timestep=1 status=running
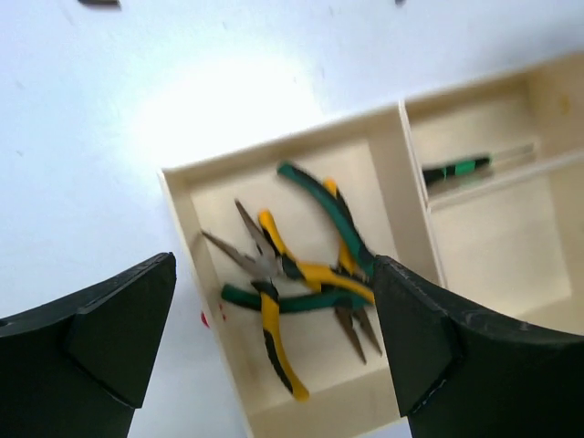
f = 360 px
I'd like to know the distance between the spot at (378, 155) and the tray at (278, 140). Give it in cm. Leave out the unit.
9.9

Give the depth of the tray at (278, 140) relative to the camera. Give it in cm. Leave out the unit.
24.3

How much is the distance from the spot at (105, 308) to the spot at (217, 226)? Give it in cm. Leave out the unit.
20.8

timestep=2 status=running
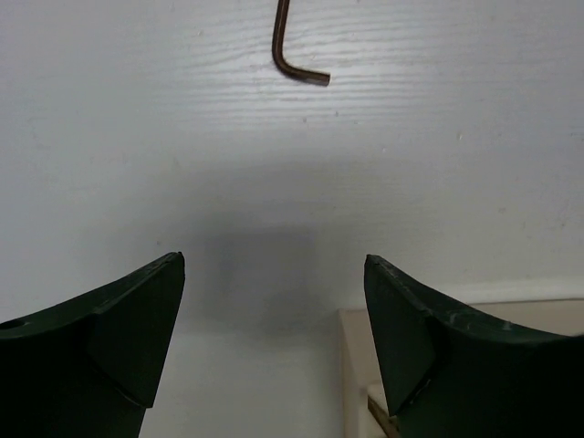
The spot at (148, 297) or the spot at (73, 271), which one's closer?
spot at (148, 297)

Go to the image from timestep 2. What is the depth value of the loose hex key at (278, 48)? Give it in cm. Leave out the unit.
19.5

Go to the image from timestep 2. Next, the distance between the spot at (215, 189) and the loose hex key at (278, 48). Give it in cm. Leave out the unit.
8.7

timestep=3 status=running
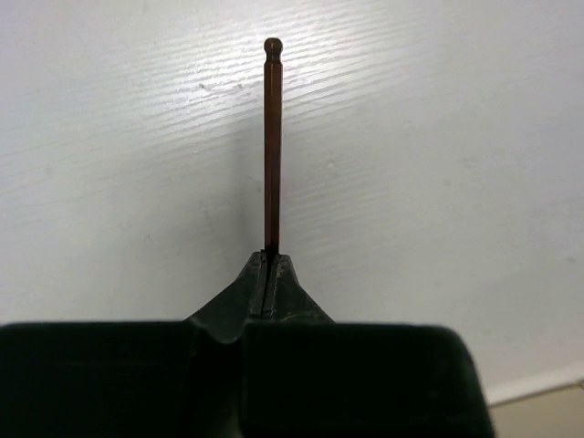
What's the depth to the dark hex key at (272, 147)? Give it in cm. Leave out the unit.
18.7

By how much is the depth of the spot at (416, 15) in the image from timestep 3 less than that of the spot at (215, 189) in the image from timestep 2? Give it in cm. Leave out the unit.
4.3

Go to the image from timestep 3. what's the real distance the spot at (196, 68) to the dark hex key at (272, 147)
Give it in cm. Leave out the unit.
5.3

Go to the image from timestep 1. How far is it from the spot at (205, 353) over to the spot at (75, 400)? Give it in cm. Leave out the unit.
24.2

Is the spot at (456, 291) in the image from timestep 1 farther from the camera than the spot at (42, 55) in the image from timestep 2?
yes

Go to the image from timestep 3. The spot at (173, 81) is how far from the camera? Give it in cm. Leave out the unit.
17.4

